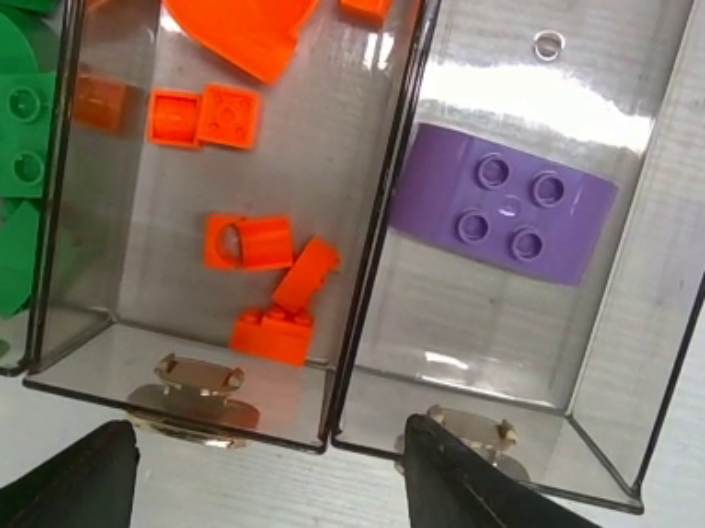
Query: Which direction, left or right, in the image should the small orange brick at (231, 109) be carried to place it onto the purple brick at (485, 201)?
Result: right
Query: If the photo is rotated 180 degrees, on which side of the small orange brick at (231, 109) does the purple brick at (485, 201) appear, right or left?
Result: left
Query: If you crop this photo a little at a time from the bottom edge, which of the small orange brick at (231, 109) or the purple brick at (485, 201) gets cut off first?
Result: the purple brick
